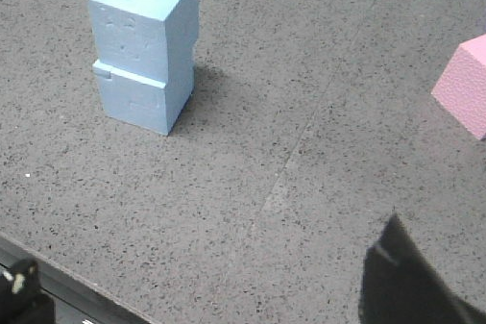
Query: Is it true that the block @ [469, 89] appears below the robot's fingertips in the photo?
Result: no
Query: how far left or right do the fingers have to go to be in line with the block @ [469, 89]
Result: 8.7 inches to the right
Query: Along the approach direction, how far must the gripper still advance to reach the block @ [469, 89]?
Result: ~11.5 inches
